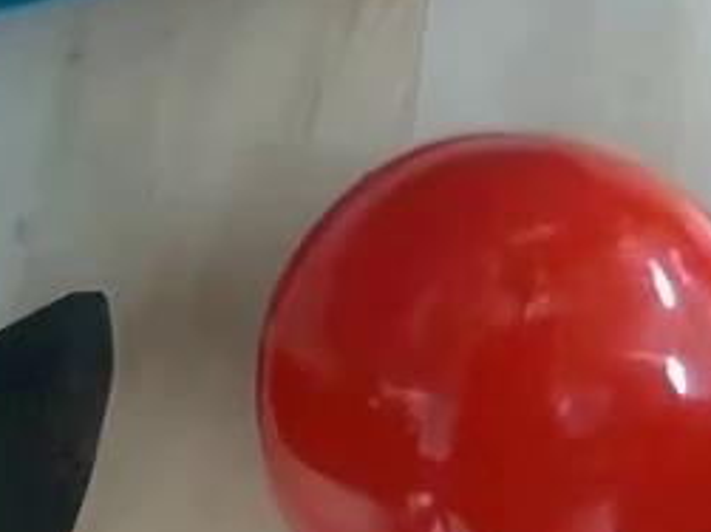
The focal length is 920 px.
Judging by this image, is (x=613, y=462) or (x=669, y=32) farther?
(x=669, y=32)

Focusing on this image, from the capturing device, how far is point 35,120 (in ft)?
0.380

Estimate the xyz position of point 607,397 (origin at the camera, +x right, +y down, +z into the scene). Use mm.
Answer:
(21, 11, 80)

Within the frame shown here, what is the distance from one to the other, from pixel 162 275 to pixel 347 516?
4.3 centimetres

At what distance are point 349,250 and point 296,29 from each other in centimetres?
4.5

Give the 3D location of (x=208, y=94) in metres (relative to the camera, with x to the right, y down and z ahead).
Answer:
(-0.019, -0.022, 0.119)

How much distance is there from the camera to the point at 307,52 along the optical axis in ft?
0.396

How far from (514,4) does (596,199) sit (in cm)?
5.0

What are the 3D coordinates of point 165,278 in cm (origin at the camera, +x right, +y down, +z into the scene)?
(-2.4, 0.1, 11.7)

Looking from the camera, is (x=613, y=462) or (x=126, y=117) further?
(x=126, y=117)

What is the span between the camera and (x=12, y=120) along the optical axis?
11.6 centimetres

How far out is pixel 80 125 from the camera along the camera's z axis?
0.117 meters

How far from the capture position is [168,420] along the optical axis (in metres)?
0.117

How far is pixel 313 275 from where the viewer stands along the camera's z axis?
0.297ft

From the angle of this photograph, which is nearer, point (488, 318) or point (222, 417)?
point (488, 318)

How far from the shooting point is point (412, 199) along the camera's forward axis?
0.286ft

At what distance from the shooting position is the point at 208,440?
0.117 m

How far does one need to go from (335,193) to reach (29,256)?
1.54 inches

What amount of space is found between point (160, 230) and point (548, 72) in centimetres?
5.6

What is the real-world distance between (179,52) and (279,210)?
2.4 centimetres

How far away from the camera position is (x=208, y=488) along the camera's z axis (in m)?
0.117
